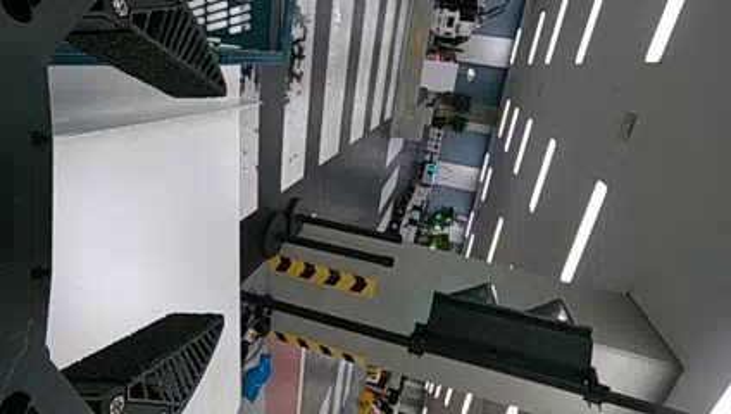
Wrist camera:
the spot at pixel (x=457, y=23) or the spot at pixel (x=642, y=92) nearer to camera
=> Of the spot at pixel (x=457, y=23) and the spot at pixel (x=642, y=92), the shallower in depth is the spot at pixel (x=642, y=92).
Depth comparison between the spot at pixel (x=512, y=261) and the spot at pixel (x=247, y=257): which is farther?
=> Ranking the spot at pixel (x=512, y=261) and the spot at pixel (x=247, y=257) by depth, the farther comes out as the spot at pixel (x=512, y=261).
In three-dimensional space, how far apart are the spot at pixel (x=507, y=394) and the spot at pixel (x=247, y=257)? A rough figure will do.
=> The direct distance between the spot at pixel (x=507, y=394) and the spot at pixel (x=247, y=257) works out to 2.0 m.
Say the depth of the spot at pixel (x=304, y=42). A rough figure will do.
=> The spot at pixel (x=304, y=42) has a depth from the camera of 2.5 m.
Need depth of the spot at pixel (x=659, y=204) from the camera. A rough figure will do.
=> In this image, the depth of the spot at pixel (x=659, y=204) is roughly 2.8 m.
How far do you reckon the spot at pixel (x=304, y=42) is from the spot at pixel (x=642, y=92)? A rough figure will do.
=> In the real scene, the spot at pixel (x=304, y=42) and the spot at pixel (x=642, y=92) are separated by 3.1 m, point to point.
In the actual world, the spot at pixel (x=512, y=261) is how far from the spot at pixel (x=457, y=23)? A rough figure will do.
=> Going straight from the spot at pixel (x=512, y=261) to the spot at pixel (x=457, y=23) covers 5.3 m.
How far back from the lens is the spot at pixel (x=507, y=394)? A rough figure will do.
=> The spot at pixel (x=507, y=394) sits 2.5 m from the camera.
